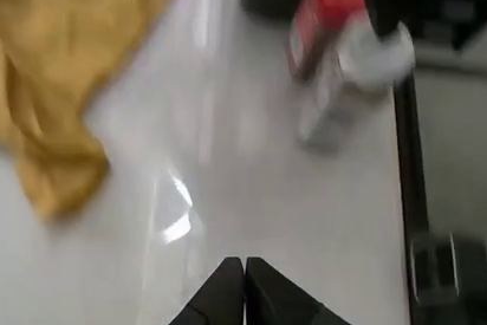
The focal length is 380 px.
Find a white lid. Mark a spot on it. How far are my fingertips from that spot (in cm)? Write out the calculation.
Where the fingertips would meet: at (246, 277), depth ≈ 11.0 cm
White lid: at (377, 60), depth ≈ 23.9 cm
Ahead = object depth - fingertip depth = 23.9 - 11.0 = 12.9 cm
Right of the fingertips ≈ 9.5 cm
Down from the fingertips ≈ -11.3 cm
Total distance = √(ahead² + right² + down²) = √(12.9² + 9.5² + (-11.3)²) = 19.6 cm
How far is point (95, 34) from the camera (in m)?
0.345
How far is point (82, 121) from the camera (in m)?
0.320
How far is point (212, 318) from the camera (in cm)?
6.9
